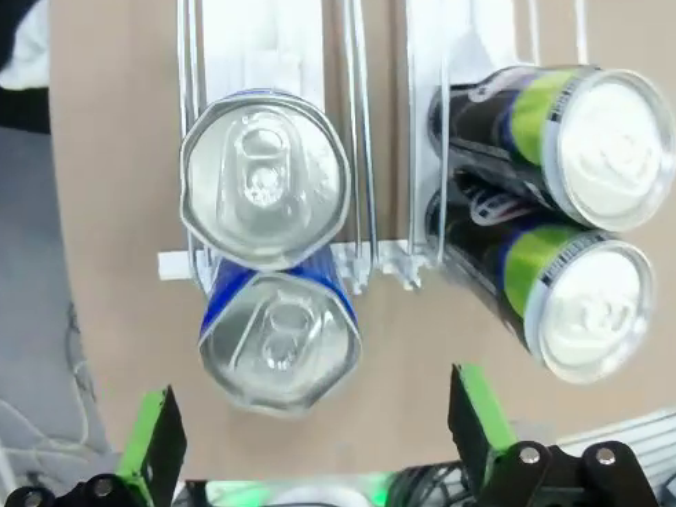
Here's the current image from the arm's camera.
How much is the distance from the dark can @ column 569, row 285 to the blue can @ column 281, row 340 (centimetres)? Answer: Around 9.9 centimetres.
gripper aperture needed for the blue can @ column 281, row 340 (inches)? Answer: My estimate is 2.0 inches.
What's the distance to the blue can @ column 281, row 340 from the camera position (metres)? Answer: 0.156 metres or so.
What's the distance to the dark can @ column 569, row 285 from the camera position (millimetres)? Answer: Its depth is about 153 millimetres.
